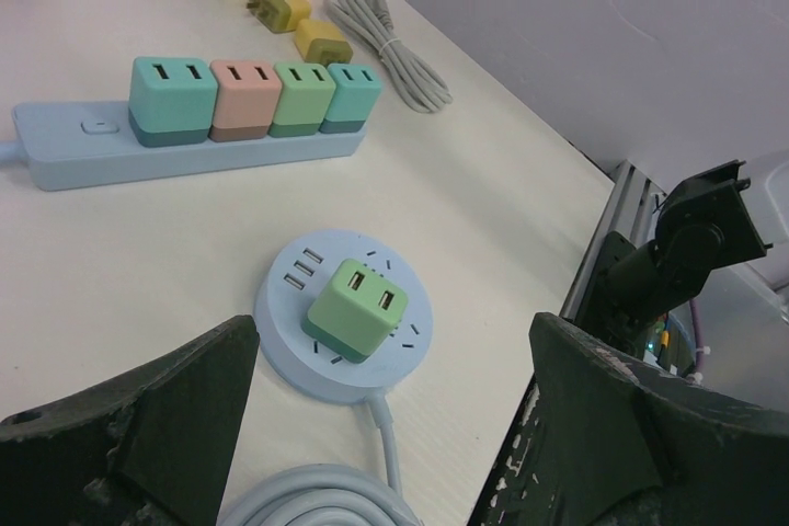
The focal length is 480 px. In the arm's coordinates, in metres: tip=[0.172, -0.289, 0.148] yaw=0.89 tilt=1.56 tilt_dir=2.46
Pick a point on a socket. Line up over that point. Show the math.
Socket: pixel (335, 380)
Spot straight below the gripper: (279, 451)
Offset right in the image ≈ 0.018 m
Offset up in the image ≈ 0.032 m
Image right, in the arm's axes = (cos(yaw), sin(yaw)) = (cos(0.89), sin(0.89)) = (0.629, 0.777)
Image up, in the arm's axes = (-sin(yaw), cos(yaw)) = (-0.777, 0.629)
Move = offset right × image right + offset up × image up = 0.018 × (0.629, 0.777) + 0.032 × (-0.777, 0.629) = (-0.014, 0.034) m
Goal = tip + move = (0.172, -0.289) + (-0.014, 0.034) = (0.158, -0.255) m
Length of the move = √((-0.014)² + 0.034²) = 0.037 m
Already lined up (within 0.02 m)? 0.037 ≥ 0.02, so no
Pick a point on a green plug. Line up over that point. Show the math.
Green plug: pixel (355, 312)
Spot straight below the gripper: (279, 451)
Offset right in the image ≈ 0.012 m
Offset up in the image ≈ 0.048 m
Image right, in the arm's axes = (cos(yaw), sin(yaw)) = (cos(0.89), sin(0.89)) = (0.629, 0.777)
Image up, in the arm's axes = (-sin(yaw), cos(yaw)) = (-0.777, 0.629)
Move = offset right × image right + offset up × image up = 0.012 × (0.629, 0.777) + 0.048 × (-0.777, 0.629) = (-0.030, 0.040) m
Goal = tip + move = (0.172, -0.289) + (-0.030, 0.040) = (0.142, -0.249) m
Length of the move = √((-0.030)² + 0.040²) = 0.050 m
Already lined up (within 0.02 m)? 0.050 ≥ 0.02, so no
